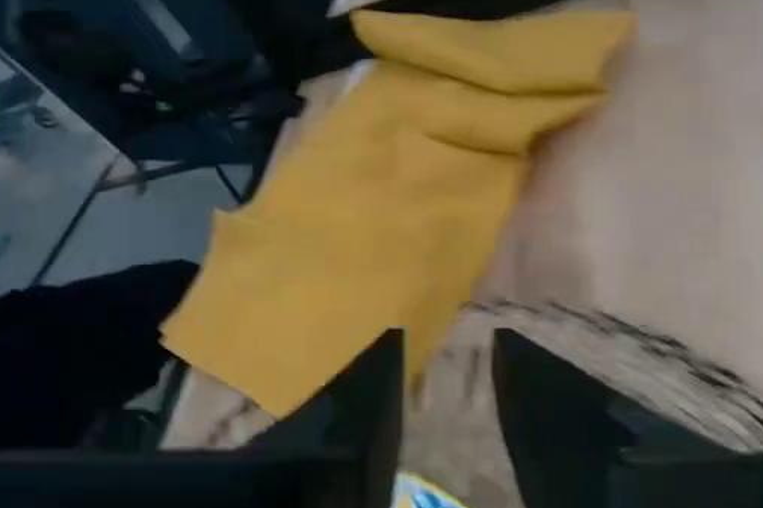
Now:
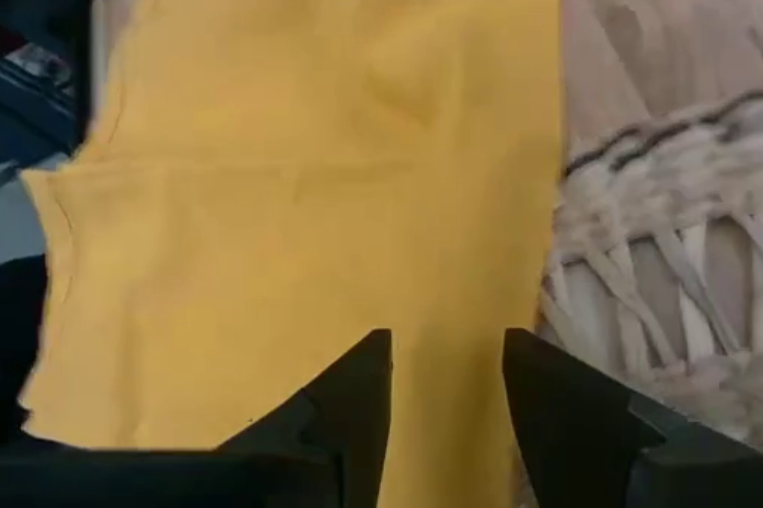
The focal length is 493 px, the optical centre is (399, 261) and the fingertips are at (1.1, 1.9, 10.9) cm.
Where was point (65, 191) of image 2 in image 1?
[233, 228]
